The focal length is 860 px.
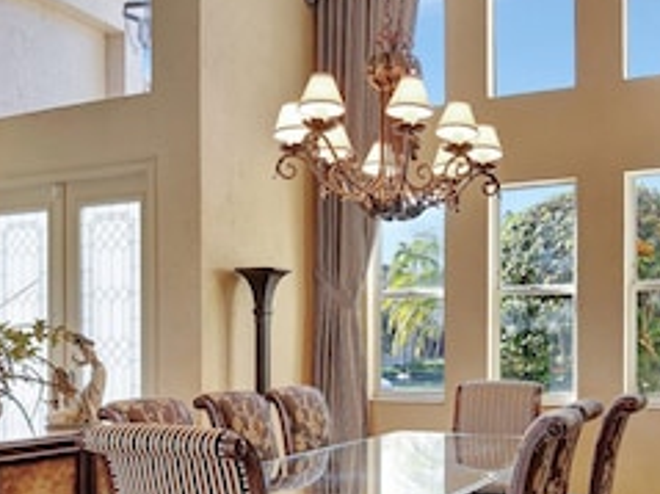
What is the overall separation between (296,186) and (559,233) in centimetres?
189

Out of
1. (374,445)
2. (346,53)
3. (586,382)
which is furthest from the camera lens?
(346,53)

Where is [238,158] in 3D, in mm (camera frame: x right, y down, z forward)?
(-578, -549, 5807)

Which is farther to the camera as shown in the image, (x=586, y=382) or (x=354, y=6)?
(x=354, y=6)

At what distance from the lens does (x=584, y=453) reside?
535 cm

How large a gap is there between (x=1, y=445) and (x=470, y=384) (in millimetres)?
2365

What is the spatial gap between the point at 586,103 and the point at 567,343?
61.2 inches

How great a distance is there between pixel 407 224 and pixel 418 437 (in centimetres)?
217

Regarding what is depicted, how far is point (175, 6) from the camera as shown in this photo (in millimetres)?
5739

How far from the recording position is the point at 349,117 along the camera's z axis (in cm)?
615

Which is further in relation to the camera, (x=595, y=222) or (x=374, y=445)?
(x=595, y=222)

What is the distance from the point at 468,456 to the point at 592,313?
85.8 inches

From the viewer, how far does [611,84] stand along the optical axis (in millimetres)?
5572

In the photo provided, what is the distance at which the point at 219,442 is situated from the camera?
214cm

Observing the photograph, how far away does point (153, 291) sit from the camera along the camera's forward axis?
5644mm

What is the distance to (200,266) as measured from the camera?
5435 millimetres

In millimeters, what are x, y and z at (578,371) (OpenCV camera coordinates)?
(1623, 811, 5445)

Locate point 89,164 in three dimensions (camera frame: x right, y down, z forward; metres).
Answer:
(-1.59, -0.52, 6.04)

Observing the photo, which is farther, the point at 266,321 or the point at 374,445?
the point at 266,321

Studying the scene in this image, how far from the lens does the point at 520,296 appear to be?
5.77 meters

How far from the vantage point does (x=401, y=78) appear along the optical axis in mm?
4035

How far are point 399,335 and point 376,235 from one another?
2.38 feet

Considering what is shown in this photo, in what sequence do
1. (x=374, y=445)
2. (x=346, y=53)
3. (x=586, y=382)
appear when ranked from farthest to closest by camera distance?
(x=346, y=53)
(x=586, y=382)
(x=374, y=445)
